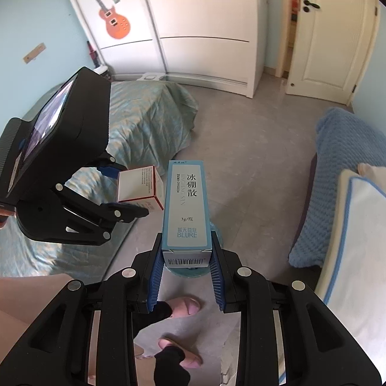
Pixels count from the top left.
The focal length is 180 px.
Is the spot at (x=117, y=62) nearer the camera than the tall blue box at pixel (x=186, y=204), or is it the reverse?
The tall blue box at pixel (x=186, y=204).
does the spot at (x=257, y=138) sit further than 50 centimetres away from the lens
Yes.
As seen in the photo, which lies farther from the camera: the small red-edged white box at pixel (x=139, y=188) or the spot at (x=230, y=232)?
The spot at (x=230, y=232).
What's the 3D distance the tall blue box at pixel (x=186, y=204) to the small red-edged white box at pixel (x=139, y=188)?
About 7.7 centimetres.
